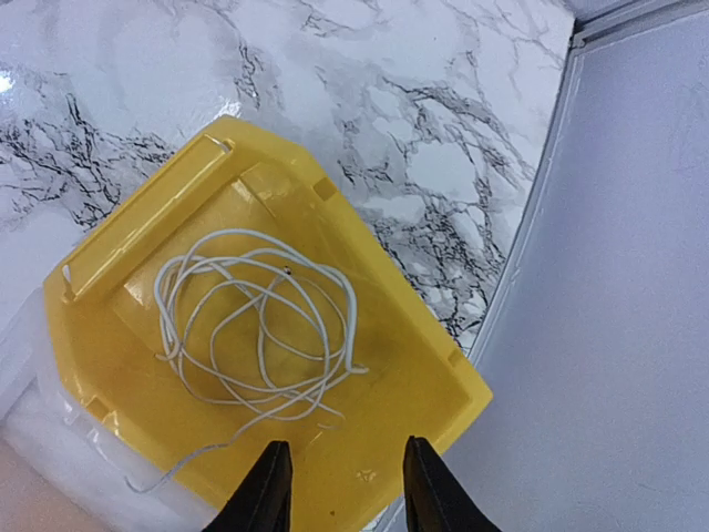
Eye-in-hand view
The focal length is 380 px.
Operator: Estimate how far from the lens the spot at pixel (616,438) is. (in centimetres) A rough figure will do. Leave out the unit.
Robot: 17
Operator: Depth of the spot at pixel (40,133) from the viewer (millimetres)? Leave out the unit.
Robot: 154
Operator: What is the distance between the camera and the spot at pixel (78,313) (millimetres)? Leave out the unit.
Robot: 132
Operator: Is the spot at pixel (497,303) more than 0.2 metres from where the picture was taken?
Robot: yes
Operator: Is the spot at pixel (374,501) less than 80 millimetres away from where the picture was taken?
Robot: no
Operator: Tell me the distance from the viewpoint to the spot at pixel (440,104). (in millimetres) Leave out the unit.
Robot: 236
